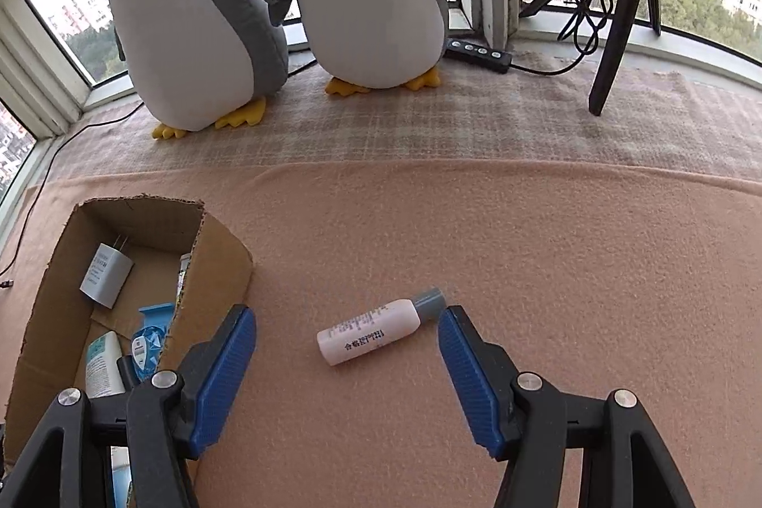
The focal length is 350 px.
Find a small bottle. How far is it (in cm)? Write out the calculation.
Location: (393, 321)
Edge pixels: (321, 351), (445, 299)
Span in pixels = sqrt((445 - 321)^2 + (351 - 299)^2) = 134 px
Actual span ≈ 7.0 cm
Depth = focal length * actual span / span in pixels = 350 * 7.0 / 134 = 18.3 cm
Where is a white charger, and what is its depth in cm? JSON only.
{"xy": [110, 267], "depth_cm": 23.4}
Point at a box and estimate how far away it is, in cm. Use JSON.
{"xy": [163, 229], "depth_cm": 22.8}
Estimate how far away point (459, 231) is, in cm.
21.1
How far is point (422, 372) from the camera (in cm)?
17.3
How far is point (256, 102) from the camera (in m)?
0.327
